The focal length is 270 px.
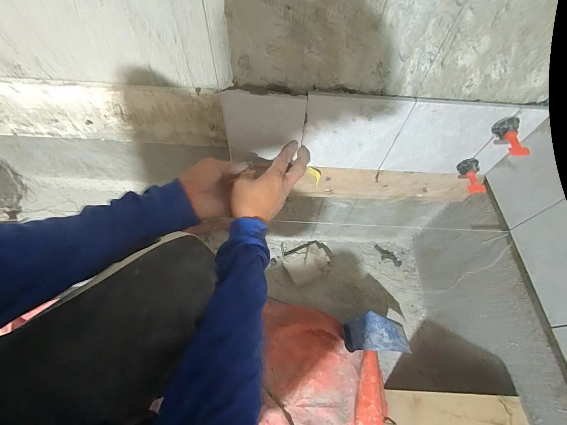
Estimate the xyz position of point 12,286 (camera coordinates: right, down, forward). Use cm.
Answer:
(-27.2, 7.4, 27.4)

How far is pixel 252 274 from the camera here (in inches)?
12.78

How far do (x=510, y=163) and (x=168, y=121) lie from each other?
2.271 ft

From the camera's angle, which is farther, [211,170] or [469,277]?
[469,277]

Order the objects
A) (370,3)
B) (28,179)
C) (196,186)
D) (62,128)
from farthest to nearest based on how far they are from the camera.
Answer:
(28,179) > (62,128) > (196,186) > (370,3)

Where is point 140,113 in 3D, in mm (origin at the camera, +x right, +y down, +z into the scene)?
(-332, -228, 631)

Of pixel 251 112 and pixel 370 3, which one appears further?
pixel 251 112

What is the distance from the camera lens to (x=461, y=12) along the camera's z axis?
0.978 ft

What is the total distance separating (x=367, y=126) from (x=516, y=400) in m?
0.482

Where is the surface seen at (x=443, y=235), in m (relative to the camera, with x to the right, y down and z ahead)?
(0.379, 0.055, 0.647)

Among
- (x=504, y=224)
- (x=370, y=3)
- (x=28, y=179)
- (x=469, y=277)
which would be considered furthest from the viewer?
(x=28, y=179)

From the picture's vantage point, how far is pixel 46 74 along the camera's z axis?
0.569 metres

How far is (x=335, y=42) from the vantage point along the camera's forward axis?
0.332 metres

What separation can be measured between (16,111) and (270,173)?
0.672 metres

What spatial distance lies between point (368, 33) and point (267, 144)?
0.203m

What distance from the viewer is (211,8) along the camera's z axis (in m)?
0.462

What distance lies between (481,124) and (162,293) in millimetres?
488

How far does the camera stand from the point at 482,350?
0.526 meters

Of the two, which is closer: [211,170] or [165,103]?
[211,170]

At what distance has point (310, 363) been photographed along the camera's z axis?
0.661 metres

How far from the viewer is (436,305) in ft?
2.211

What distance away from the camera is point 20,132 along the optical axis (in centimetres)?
68.7

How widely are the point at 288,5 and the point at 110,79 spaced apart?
458mm
